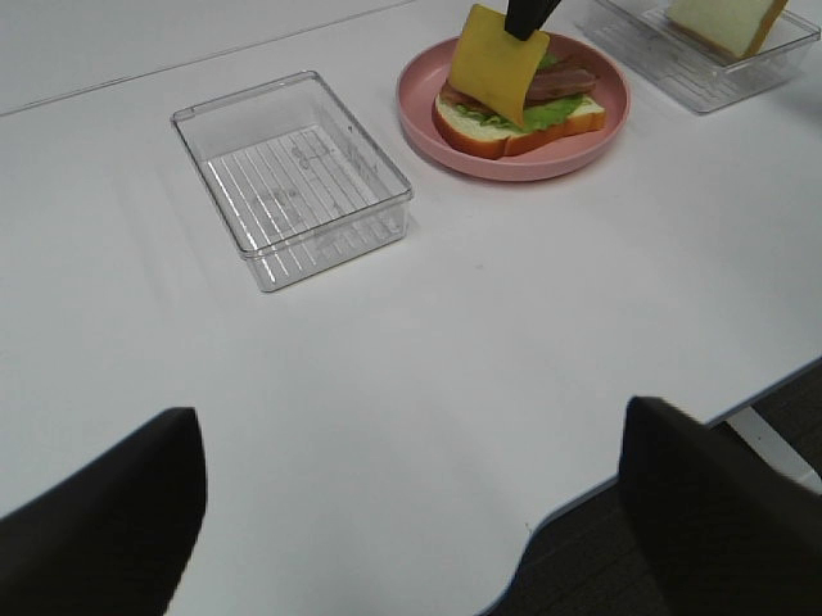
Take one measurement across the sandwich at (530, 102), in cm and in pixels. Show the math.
True span ≈ 14.0 cm
Edge pixels: (450, 70), (597, 130)
Apparent span = √((597 − 450)² + (130 − 70)²) = 159 px
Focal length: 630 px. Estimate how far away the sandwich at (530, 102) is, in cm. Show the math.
Depth = focal length × true span ÷ apparent span = 630 × 14.0 ÷ 159 = 55.5 cm
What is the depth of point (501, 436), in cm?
38.6
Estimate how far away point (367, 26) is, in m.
0.717
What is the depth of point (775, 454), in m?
1.078
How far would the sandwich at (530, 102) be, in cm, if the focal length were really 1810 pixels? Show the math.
Depth = focal length × true span ÷ apparent span = 1810 × 14.0 ÷ 159 = 159.4 cm
